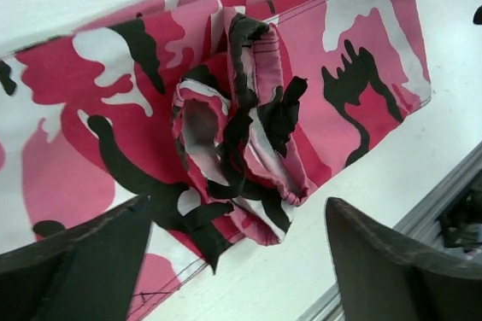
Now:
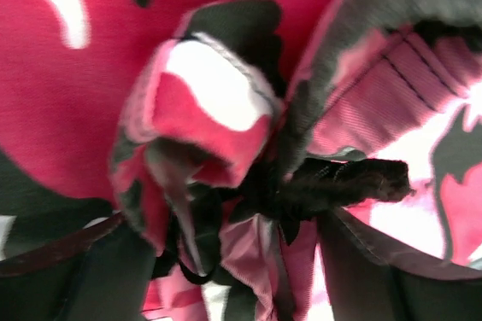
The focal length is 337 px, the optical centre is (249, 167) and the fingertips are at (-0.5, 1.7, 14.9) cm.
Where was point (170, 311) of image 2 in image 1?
[244, 231]
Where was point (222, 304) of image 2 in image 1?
[262, 208]
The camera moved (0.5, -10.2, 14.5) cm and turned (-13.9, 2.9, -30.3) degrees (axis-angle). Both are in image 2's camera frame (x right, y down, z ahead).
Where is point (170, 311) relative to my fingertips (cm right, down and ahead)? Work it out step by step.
In image 1: (244, 231)
Lens distortion: small
With the camera's turn undone = (244, 231) rotated by (13.9, -2.9, 30.3) degrees = (218, 137)
Shift in y = 137 - 311 = -174 px
Pixels from centre = 137 - 167 = -30 px
Depth = (focal length · move down - pixels from centre · move ahead) / shift = (337 · (-10.2) - (-30) · 14.5) / (-174) = (-3437.4 - (-435)) / (-174) = -3002.4 / (-174) = 17.3 cm
Right of the camera = (x - centre x) · depth / focal length = (170 - 249) · 17.3 / 337 = -4.1 cm
Down from the camera = (y - centre y) · depth / focal length = (311 - 167) · 17.3 / 337 = 7.4 cm
From the fingertips = (right, down, depth) - fingertips = (-4.1, 7.4, 17.3) - (-0.5, 1.7, 14.9) = (-3.6, 5.7, 2.4) cm
If I closed now, would that point be between the fingertips? no
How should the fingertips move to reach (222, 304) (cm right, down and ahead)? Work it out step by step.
In image 1: (262, 208)
Lens distortion: small
With the camera's turn undone = (262, 208) rotated by (13.9, -2.9, 30.3) degrees = (244, 126)
Shift in y = 126 - 304 = -178 px
Pixels from centre = 126 - 167 = -41 px
Depth = (focal length · move down - pixels from centre · move ahead) / shift = (337 · (-10.2) - (-41) · 14.5) / (-178) = (-3437.4 - (-594.5)) / (-178) = -2842.9 / (-178) = 16.0 cm
Right of the camera = (x - centre x) · depth / focal length = (222 - 249) · 16.0 / 337 = -1.3 cm
Down from the camera = (y - centre y) · depth / focal length = (304 - 167) · 16.0 / 337 = 6.5 cm
From the fingertips = (right, down, depth) - fingertips = (-1.3, 6.5, 16.0) - (-0.5, 1.7, 14.9) = (-0.8, 4.8, 1.1) cm
If I closed now, would that point be between the fingertips? no
